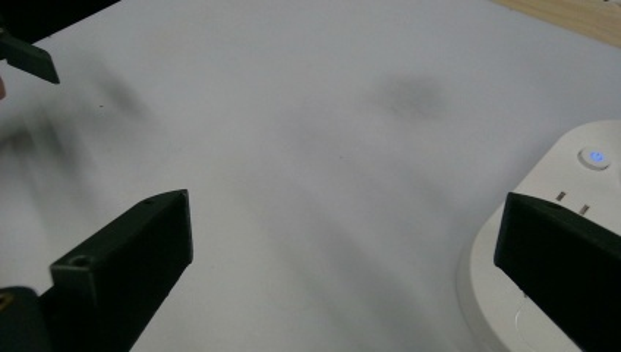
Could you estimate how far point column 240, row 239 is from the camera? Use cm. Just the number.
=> 23.5
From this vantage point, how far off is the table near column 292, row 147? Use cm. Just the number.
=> 27.1
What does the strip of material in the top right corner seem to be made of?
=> light wood
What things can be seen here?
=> black gripper jaws, a white power strip, a pale tabletop
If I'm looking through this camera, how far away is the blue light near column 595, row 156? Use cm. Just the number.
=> 19.4
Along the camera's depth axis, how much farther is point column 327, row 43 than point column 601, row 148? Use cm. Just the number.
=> 13.6
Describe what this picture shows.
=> A gripper with black jaws is held over a pale grey surface, with a rounded white power strip with a lit blue button partly hidden behind the right jaw.
